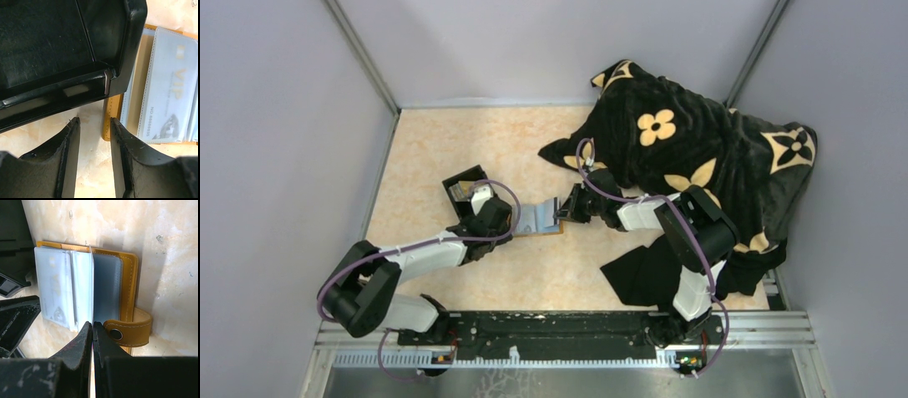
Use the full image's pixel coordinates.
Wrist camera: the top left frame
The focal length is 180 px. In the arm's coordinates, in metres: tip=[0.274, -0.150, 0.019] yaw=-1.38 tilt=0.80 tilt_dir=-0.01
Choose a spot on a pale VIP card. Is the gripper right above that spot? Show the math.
Pale VIP card: at (172, 86)
Where the gripper would land: (93, 120)
Gap right in the image ≈ 0.068 m
Gap up in the image ≈ 0.030 m
Image right, in the arm's axes = (cos(yaw), sin(yaw)) = (cos(-1.38), sin(-1.38)) = (0.190, -0.982)
Image up, in the arm's axes = (-sin(yaw), cos(yaw)) = (0.982, 0.190)
Move = gap right × image right + gap up × image up = 0.068 × (0.190, -0.982) + 0.030 × (0.982, 0.190) = (0.042, -0.061) m
New position = tip + move = (0.274, -0.150) + (0.042, -0.061) = (0.316, -0.211) m
Length of the move = √(0.042² + (-0.061)²) = 0.074 m
Lined up (within 0.02 m)? 0.074 ≥ 0.02, so no
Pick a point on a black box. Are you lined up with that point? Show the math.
Black box: at (19, 49)
Where the gripper would land: (93, 120)
Gap right in the image ≈ -0.058 m
Gap up in the image ≈ 0.058 m
Image right, in the arm's axes = (cos(yaw), sin(yaw)) = (cos(-1.38), sin(-1.38)) = (0.190, -0.982)
Image up, in the arm's axes = (-sin(yaw), cos(yaw)) = (0.982, 0.190)
Move = gap right × image right + gap up × image up = -0.058 × (0.190, -0.982) + 0.058 × (0.982, 0.190) = (0.046, 0.068) m
New position = tip + move = (0.274, -0.150) + (0.046, 0.068) = (0.320, -0.082) m
Length of the move = √(0.046² + 0.068²) = 0.082 m
Lined up (within 0.02 m)? 0.082 ≥ 0.02, so no
